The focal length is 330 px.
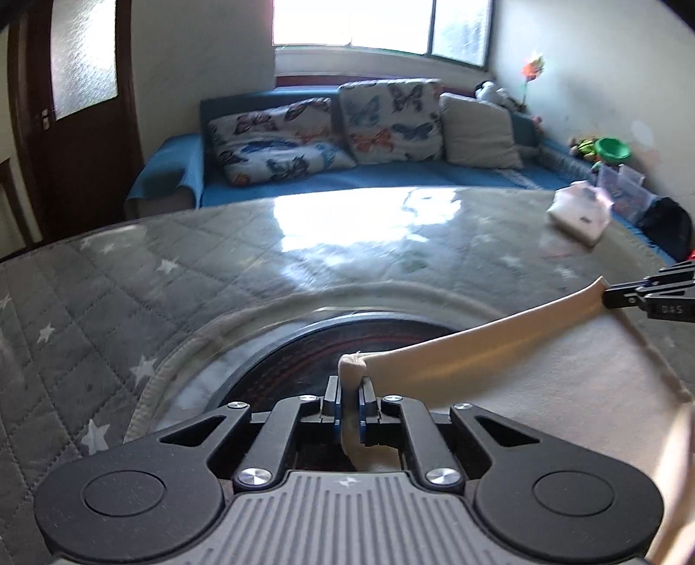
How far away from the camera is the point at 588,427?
0.160 meters

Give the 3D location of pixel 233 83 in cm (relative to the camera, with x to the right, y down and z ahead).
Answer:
(-62.4, -119.2, 134.1)

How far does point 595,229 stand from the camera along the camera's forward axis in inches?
13.60

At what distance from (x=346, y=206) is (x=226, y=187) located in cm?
106.3

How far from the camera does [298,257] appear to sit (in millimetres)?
286

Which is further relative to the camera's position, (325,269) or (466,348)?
(325,269)

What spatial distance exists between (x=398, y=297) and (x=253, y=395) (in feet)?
0.442

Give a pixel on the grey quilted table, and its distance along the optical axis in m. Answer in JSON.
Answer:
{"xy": [130, 270], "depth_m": 0.262}

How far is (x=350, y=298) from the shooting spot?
249 millimetres

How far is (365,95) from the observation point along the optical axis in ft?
4.724

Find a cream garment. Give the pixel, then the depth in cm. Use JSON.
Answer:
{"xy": [513, 348], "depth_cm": 20.2}

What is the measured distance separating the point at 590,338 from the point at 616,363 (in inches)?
1.31

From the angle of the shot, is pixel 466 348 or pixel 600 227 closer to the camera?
pixel 466 348

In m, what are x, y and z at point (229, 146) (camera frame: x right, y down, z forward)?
(-0.566, -0.745, 1.302)

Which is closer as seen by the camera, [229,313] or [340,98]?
[229,313]

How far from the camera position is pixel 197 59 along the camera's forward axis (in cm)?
117.3

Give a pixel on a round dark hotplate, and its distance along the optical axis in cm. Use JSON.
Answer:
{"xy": [348, 343], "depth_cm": 21.6}

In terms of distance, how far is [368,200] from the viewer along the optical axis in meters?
0.387

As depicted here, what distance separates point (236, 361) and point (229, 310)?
50 millimetres

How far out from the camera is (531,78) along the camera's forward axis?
172.4cm
